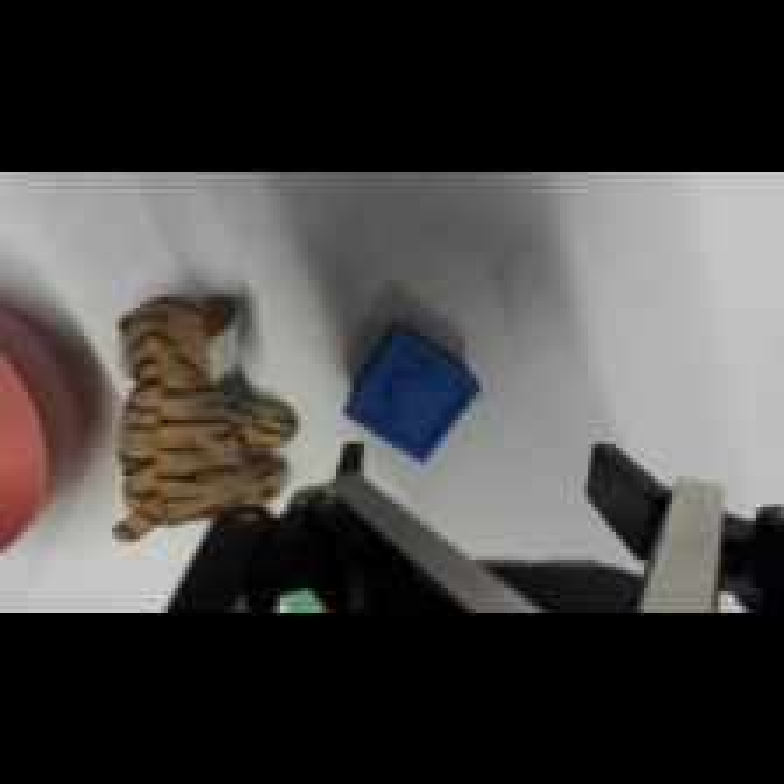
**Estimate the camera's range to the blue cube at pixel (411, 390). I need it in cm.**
22.7cm

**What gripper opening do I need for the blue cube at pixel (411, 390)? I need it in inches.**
2.3in

